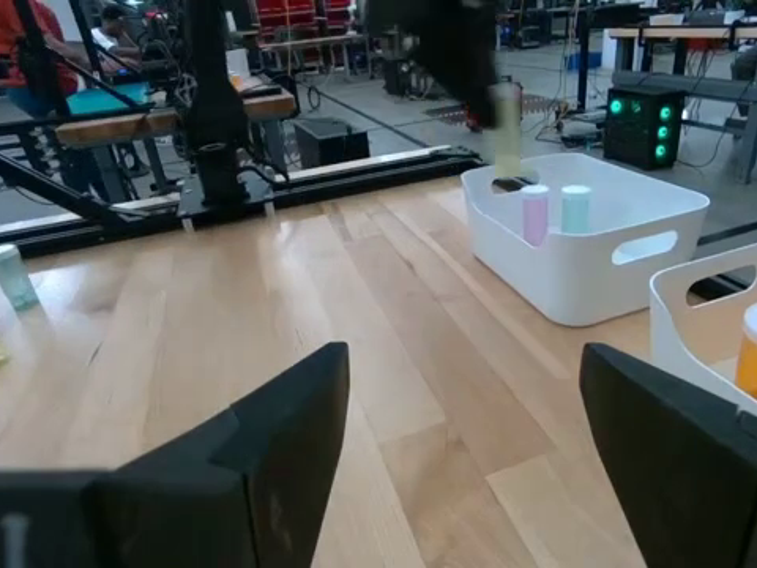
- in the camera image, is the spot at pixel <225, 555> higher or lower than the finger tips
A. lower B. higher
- A
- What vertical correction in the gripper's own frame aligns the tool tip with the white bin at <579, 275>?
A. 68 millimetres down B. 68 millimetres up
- A
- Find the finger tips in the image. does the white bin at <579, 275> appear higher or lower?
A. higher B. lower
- A
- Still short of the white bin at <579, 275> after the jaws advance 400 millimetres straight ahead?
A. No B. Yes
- A
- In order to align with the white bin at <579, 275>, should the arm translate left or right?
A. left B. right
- B
